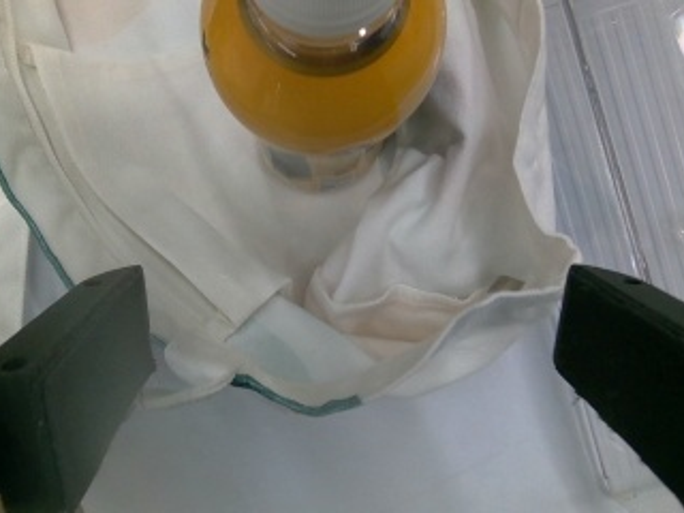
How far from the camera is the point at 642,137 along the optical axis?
243 mm

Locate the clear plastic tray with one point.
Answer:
(670, 129)

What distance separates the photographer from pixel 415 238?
0.190 meters

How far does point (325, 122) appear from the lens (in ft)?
0.395

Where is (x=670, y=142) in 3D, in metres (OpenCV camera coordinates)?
(0.165, -0.058, 0.245)

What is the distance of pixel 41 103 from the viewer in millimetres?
178

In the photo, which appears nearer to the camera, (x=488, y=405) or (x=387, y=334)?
(x=387, y=334)

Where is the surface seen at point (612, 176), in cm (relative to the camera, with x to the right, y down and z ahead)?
(13.6, -4.1, 24.4)

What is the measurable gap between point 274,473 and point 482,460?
0.359ft

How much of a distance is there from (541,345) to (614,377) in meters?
0.173

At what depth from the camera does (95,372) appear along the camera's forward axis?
0.231ft

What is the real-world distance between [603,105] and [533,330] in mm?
118

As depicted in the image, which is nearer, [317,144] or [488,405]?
[317,144]

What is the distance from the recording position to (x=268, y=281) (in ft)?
0.602

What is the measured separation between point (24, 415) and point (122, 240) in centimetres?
12.6

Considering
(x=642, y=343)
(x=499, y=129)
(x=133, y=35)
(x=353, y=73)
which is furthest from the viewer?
(x=133, y=35)

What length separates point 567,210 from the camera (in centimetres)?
24.3

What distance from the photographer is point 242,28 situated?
111mm
